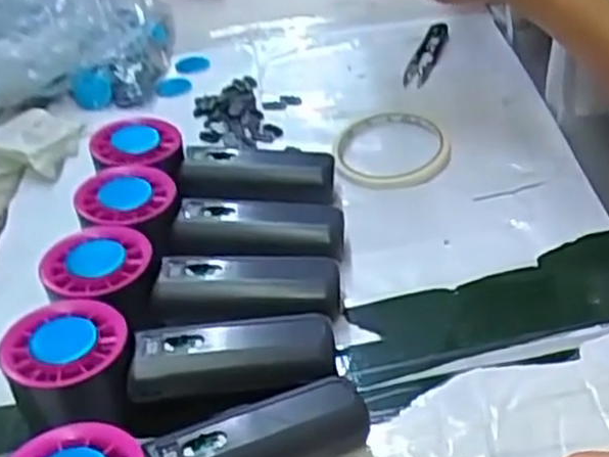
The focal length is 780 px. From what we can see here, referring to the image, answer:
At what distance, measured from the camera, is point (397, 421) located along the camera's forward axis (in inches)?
15.40

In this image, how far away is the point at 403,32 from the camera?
2.379 feet

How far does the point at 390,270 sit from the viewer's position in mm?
478

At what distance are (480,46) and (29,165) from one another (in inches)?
15.09

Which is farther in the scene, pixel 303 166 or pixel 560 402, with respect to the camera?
pixel 303 166

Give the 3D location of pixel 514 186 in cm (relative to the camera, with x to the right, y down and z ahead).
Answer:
(14.5, -2.9, 53.0)

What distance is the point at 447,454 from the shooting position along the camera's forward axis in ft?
1.220

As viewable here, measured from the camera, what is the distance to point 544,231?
492 mm

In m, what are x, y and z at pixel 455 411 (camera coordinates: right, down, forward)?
(0.076, 0.093, 0.390)

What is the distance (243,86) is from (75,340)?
338 millimetres

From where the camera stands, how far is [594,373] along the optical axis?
1.296ft

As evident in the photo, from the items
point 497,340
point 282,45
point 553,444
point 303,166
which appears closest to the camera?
point 553,444

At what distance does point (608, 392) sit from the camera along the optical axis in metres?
0.384

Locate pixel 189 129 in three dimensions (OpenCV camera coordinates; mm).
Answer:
(-90, -79, 651)

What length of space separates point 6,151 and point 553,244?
40.5 centimetres

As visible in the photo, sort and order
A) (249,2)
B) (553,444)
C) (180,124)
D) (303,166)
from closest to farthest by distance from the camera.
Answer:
(553,444) < (303,166) < (180,124) < (249,2)

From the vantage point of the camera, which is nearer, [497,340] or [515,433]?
[515,433]

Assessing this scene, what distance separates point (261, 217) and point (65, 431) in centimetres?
18.6

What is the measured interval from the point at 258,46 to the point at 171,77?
0.083m

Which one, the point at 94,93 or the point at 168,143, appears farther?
the point at 94,93

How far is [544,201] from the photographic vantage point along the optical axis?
0.512 m

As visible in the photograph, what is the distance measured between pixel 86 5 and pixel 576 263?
45.2cm

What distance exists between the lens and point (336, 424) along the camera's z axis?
39.0 centimetres
